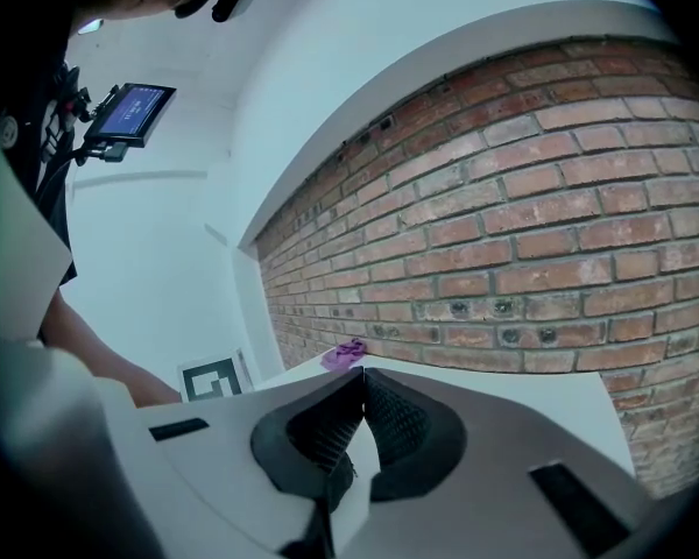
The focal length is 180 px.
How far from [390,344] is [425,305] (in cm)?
17.6

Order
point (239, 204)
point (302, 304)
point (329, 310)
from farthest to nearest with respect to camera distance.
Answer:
point (239, 204) → point (302, 304) → point (329, 310)

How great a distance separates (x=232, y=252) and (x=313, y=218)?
36.94 inches

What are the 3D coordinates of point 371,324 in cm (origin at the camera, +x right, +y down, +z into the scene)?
(6.9, 14.5, 55.3)

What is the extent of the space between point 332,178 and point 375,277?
39.5cm

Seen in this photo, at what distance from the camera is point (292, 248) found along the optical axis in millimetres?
873

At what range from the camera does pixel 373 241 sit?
506mm

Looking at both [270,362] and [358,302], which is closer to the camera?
[358,302]

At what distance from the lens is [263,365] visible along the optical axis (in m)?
1.28

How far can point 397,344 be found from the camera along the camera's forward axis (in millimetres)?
487

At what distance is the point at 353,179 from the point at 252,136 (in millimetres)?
837

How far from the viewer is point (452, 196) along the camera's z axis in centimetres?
32.6

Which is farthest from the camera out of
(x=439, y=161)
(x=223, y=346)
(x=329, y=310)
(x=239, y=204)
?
(x=223, y=346)

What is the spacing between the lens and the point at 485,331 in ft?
1.02

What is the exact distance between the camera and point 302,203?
753 millimetres

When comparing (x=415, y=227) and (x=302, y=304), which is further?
(x=302, y=304)

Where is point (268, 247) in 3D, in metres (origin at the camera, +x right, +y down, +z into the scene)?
(-0.551, -0.218, 1.138)

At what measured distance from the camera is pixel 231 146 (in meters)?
1.30

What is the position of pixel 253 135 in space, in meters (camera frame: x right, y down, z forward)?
(-0.566, -0.827, 0.790)

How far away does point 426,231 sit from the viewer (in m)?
0.38

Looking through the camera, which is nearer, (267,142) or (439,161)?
(439,161)

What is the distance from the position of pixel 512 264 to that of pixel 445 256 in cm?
14.0

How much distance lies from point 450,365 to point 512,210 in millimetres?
379
